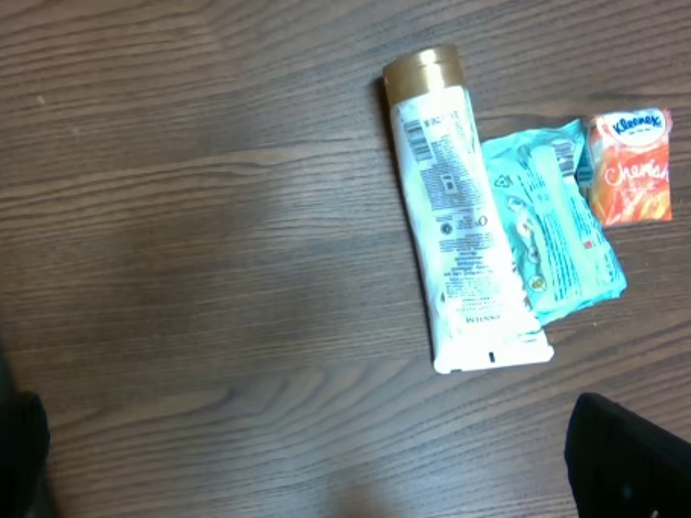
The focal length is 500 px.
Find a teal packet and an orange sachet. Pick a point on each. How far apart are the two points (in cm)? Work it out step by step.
Teal packet: at (555, 230), depth ≈ 31.8 cm
Orange sachet: at (632, 164), depth ≈ 31.0 cm
Difference in the image plane ≈ 6.2 cm
Depth difference = 31.8 - 31.0 = 0.8 cm
Total distance = √(difference in the image plane² + depth difference²) = √(6.2² + 0.8²) = 6.3 cm
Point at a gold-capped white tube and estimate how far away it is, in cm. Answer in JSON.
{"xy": [456, 230], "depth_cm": 31.0}
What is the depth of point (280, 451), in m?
0.356
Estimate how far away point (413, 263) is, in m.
0.347
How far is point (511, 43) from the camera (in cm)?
33.7
